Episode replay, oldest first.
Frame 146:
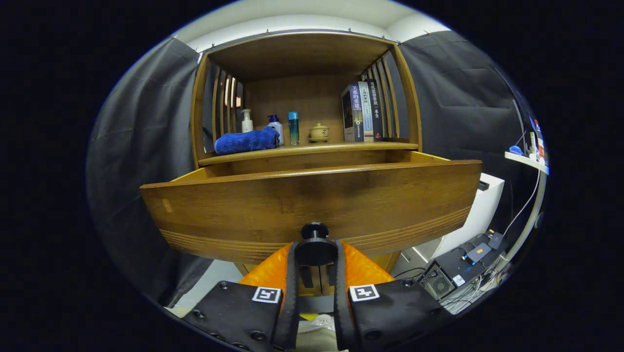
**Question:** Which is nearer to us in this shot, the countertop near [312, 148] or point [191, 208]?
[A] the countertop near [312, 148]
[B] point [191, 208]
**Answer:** B

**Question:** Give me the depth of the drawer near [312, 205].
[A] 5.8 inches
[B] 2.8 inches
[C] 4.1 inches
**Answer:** A

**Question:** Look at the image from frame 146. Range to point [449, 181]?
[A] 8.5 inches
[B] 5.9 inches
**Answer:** B

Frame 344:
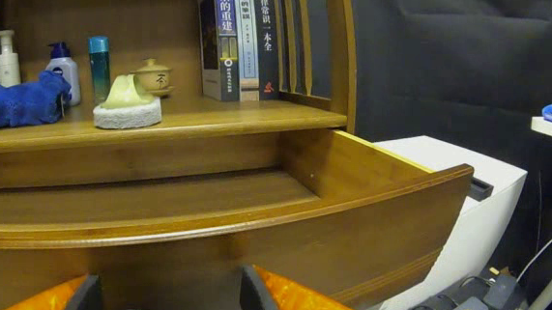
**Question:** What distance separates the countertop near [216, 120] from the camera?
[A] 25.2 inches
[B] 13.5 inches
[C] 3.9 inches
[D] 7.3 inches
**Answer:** B

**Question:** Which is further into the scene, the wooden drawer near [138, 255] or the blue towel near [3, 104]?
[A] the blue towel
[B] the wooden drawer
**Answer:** A

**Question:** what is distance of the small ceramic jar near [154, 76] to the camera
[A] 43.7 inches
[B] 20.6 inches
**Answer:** B

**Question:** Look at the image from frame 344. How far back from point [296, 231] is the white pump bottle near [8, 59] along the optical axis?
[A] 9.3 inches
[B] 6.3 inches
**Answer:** A

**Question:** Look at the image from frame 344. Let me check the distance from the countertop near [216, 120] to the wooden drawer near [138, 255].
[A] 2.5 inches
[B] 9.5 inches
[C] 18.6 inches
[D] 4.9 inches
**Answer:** B

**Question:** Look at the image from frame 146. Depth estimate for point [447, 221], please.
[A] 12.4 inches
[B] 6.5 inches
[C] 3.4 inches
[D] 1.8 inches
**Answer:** B

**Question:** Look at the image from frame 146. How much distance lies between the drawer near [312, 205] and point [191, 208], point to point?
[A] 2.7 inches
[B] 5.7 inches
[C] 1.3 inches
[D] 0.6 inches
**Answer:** B

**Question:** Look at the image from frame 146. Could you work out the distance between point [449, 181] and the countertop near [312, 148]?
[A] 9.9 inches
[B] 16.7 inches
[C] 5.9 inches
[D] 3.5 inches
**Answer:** A

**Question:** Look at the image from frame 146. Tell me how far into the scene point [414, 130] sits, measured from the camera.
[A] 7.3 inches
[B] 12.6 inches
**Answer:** B

